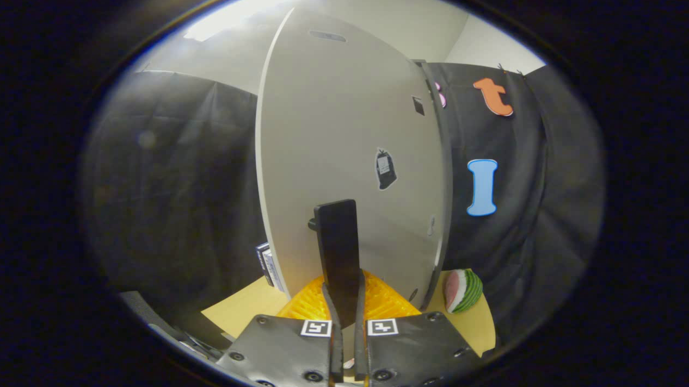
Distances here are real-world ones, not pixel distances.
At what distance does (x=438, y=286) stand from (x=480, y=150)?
717 millimetres

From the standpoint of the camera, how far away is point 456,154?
2.011ft

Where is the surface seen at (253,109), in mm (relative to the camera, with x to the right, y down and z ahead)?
(-582, -620, 911)

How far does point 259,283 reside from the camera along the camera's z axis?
736mm

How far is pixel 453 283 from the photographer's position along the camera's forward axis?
1.696 ft

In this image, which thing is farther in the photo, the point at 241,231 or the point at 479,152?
the point at 241,231

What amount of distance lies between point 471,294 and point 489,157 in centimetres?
61.1

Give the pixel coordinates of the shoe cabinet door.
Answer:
[344, 150]

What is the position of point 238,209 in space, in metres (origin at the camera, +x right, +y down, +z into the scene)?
(-0.578, 0.094, 0.850)

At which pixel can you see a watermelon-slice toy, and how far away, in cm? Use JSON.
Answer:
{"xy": [463, 291], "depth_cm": 42.9}

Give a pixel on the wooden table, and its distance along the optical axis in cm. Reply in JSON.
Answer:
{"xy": [241, 313], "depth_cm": 47.8}

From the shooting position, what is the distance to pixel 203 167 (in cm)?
68.2

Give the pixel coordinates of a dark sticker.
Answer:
(385, 169)

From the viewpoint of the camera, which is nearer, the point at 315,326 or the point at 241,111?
the point at 315,326

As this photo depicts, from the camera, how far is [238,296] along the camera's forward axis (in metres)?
0.60

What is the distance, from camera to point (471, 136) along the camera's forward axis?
0.56 m

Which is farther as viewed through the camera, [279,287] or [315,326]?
[279,287]

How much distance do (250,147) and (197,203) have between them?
479 mm

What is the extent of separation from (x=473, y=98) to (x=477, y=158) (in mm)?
314

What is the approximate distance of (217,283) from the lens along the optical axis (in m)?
0.65

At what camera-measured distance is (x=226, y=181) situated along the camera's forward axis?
2.618 feet
